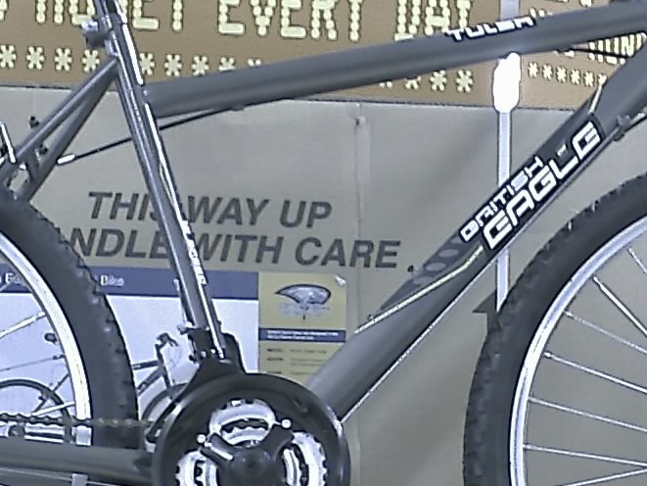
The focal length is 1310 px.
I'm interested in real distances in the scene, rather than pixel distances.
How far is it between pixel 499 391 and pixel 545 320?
9 centimetres

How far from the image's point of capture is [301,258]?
1.46m

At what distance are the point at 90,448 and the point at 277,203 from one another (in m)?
0.40

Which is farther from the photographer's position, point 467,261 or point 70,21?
point 70,21

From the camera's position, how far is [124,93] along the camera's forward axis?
1.27 metres

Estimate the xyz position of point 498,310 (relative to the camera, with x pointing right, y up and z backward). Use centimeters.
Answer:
(18, -7, -132)

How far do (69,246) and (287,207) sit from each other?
0.31 m

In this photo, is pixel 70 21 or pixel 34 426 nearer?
pixel 34 426

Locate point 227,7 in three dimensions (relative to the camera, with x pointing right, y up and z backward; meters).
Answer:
(-0.12, 0.29, -1.61)

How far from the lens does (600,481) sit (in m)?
1.43

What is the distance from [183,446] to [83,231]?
0.37 metres

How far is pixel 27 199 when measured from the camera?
4.12 ft

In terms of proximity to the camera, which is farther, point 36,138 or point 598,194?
point 598,194

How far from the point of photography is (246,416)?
1.17 meters

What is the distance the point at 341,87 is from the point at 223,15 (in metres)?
0.36

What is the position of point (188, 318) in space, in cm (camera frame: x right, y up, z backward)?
(-13, -7, -124)

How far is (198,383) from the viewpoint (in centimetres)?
119

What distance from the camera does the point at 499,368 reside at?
4.02 ft

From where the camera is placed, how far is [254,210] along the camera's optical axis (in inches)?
57.7

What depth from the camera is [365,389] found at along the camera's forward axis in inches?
50.1

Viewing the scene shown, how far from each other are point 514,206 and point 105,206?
0.46 meters
